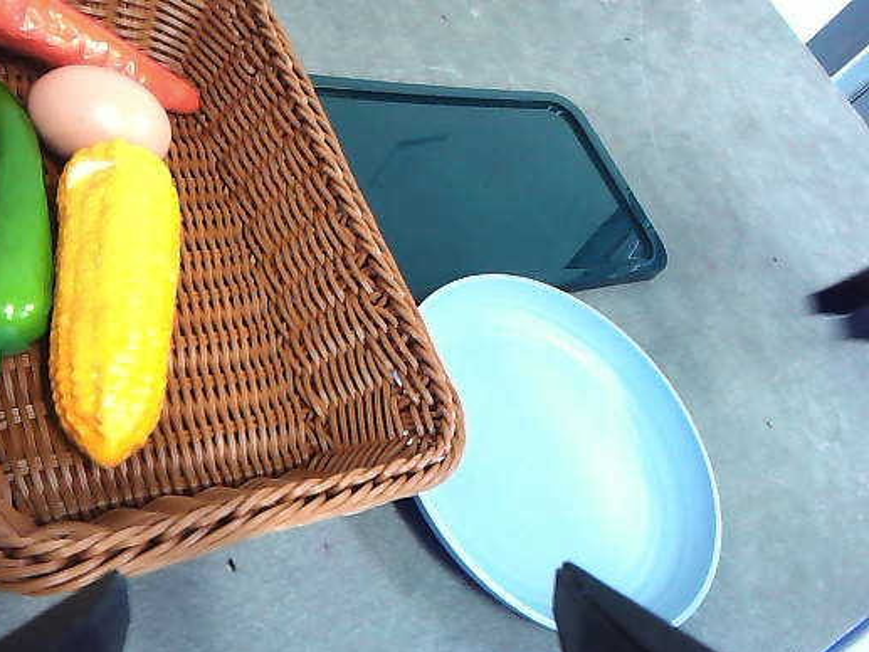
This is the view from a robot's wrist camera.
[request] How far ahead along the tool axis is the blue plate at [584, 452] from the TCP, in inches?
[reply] 11.1 in
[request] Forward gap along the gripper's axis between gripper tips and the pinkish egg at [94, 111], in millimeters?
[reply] 240 mm
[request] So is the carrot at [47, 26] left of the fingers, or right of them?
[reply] left
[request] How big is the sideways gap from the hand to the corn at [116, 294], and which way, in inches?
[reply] left by 3.2 in
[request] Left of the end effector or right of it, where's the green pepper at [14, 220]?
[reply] left
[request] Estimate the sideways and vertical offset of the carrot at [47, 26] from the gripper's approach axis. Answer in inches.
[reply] left by 5.0 in; up by 4.3 in
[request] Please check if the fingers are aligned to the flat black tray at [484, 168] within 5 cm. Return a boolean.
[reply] false
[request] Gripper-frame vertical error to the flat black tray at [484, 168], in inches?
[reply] up by 1.6 in
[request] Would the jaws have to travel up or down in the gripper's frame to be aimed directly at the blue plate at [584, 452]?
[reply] down
